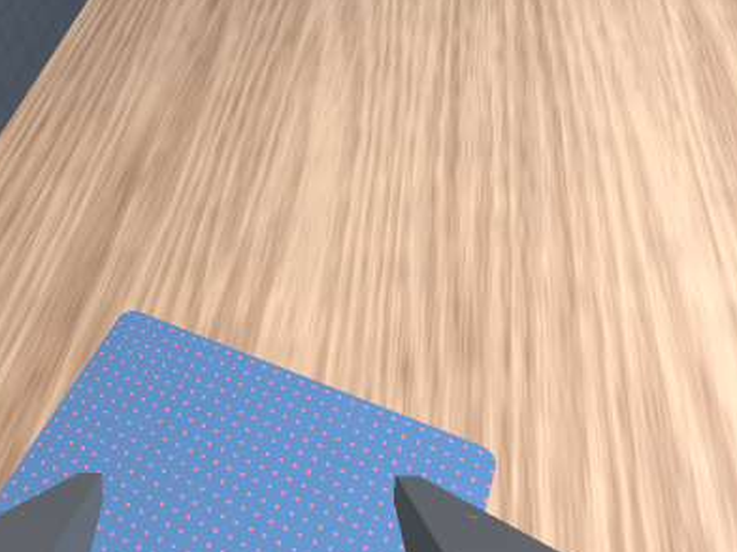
Question: Depth reading at the surface at (581, 264)?
Answer: 545 mm.

Question: Check if the surface at (602, 398) is closer to camera than the surface at (170, 187).
Answer: Yes.

Question: Would the surface at (622, 117) be farther from the viewpoint than the surface at (494, 470)?
Answer: Yes.

Question: How far off is the surface at (391, 221) from whoever took this picture?
Answer: 553 mm.

Question: How far into the scene is the surface at (513, 193), counting from the camera?
Answer: 585 mm.

Question: dist the surface at (622, 117) to the surface at (494, 470)?
Answer: 375 mm.

